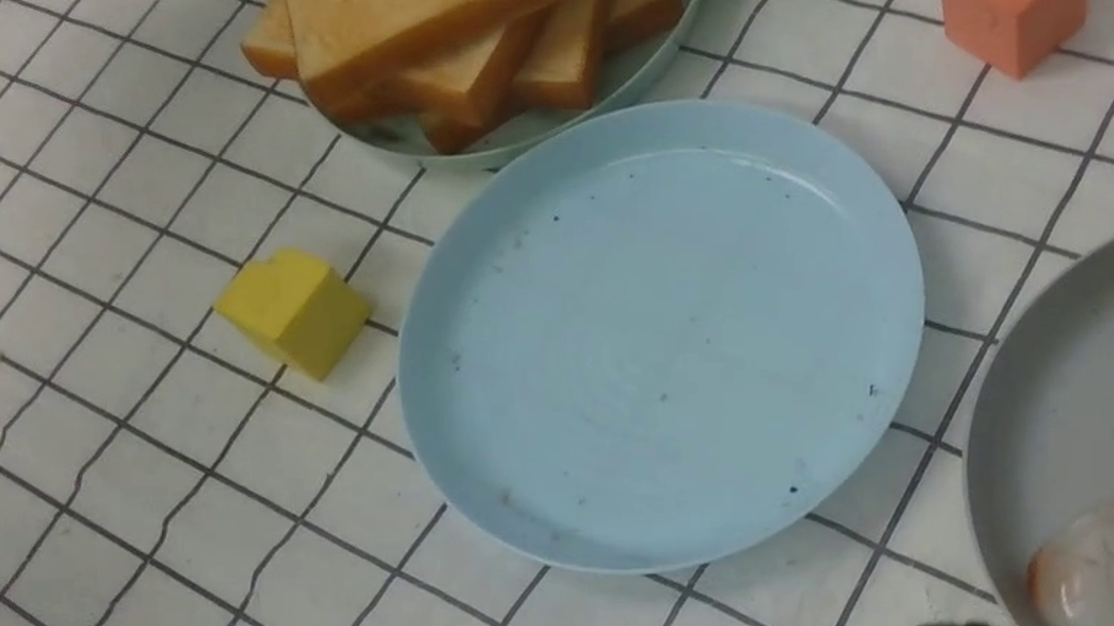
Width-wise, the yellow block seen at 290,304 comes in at 4.8 centimeters.
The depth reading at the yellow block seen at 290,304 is 48.5 centimeters.
